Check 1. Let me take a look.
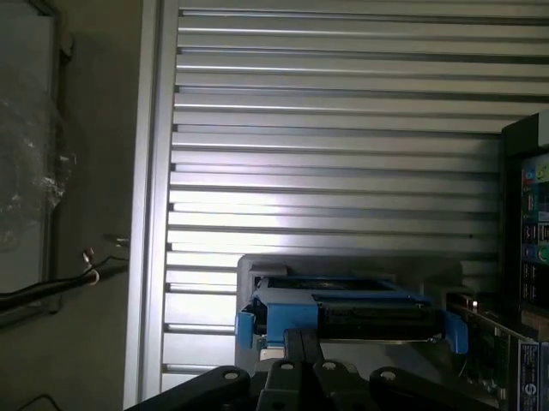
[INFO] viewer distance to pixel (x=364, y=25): 34 centimetres
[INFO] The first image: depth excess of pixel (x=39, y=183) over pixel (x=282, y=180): 71 centimetres
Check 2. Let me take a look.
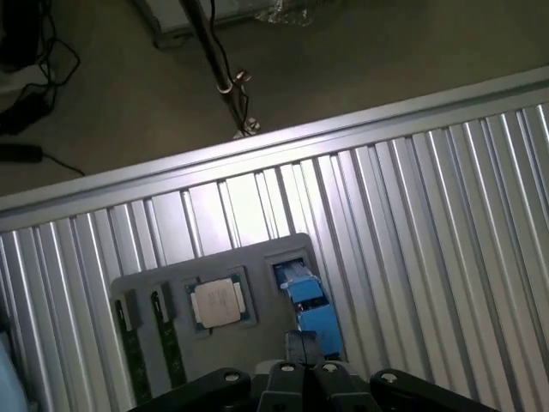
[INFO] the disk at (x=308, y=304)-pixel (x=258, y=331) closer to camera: the disk at (x=308, y=304)
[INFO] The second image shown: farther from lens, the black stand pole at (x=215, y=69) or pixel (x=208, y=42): the black stand pole at (x=215, y=69)
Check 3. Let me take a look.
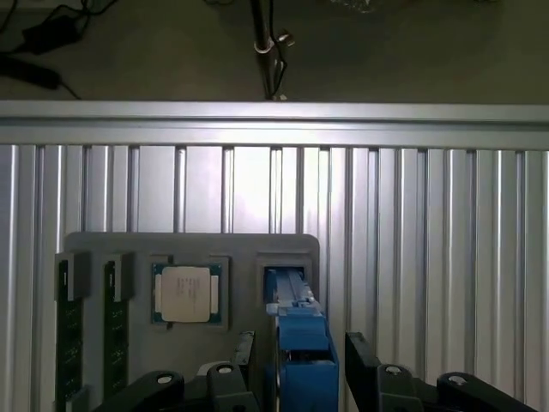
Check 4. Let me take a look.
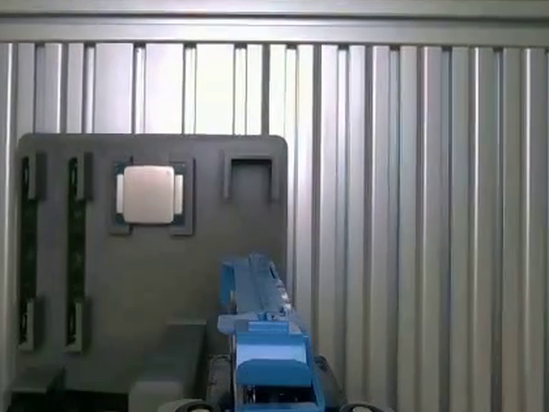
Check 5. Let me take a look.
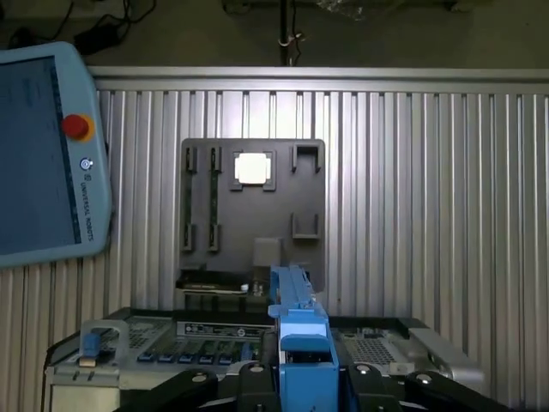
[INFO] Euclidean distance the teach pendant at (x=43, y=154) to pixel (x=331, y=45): 116 centimetres
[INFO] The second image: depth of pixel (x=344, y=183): 35 centimetres
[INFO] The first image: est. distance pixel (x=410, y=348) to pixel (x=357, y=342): 18 centimetres
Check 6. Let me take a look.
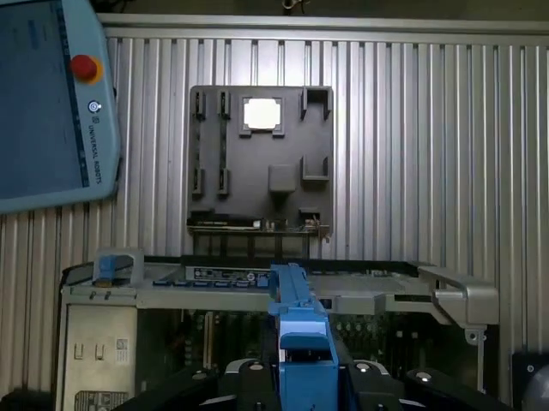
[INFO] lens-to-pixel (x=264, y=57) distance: 49 centimetres
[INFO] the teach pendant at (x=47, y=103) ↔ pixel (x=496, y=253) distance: 66 centimetres
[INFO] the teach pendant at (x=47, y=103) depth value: 45 centimetres
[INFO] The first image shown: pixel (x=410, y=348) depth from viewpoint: 32 centimetres
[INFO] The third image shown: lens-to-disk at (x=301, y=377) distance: 11 centimetres
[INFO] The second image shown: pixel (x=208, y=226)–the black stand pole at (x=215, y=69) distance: 23 centimetres
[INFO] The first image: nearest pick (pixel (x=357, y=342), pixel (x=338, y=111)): pixel (x=357, y=342)
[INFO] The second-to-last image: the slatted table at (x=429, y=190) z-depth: 48 centimetres
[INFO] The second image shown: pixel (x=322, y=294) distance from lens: 18 centimetres
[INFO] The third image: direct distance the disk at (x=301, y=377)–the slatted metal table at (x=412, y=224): 20 centimetres
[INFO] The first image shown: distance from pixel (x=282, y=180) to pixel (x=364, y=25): 18 centimetres
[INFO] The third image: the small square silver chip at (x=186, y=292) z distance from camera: 25 centimetres
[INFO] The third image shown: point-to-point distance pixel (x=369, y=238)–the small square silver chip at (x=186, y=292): 15 centimetres
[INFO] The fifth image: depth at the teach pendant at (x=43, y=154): 46 centimetres
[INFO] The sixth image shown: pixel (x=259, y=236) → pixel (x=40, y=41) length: 40 centimetres
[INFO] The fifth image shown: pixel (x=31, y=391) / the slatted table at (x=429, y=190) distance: 65 centimetres
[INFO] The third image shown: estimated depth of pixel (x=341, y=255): 27 centimetres
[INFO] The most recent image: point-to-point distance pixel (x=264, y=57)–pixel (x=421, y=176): 29 centimetres
